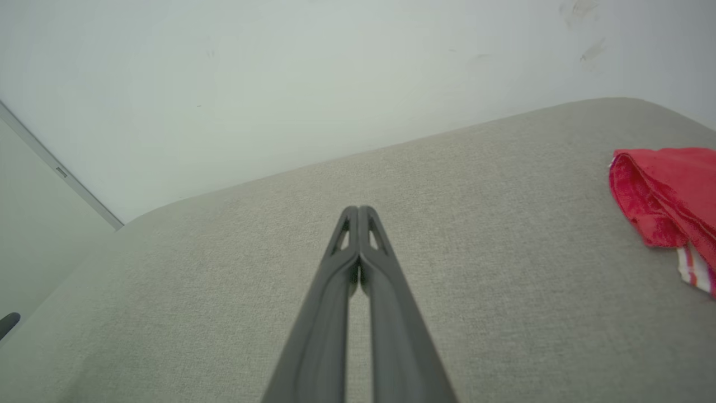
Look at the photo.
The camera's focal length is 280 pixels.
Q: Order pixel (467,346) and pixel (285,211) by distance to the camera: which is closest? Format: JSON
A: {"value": "pixel (467,346)"}
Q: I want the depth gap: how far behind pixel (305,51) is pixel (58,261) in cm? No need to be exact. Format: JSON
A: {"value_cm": 23}
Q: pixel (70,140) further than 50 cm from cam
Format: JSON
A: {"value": true}
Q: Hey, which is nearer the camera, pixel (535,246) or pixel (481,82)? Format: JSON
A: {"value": "pixel (535,246)"}
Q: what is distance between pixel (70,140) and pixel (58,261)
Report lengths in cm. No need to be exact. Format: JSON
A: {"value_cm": 38}
